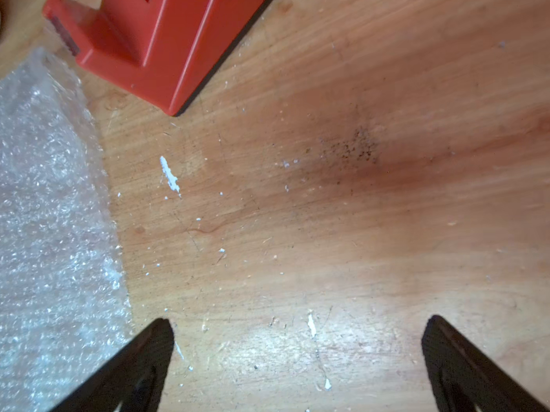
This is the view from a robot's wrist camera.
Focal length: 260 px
Would the tape dispenser seen at (175, 33) be cut away before the middle if you cropped the photo bit by bit from its right side?
no
Which way should the gripper move sideways to back away from the tape dispenser seen at (175, 33), left or right, from the camera's view?
right
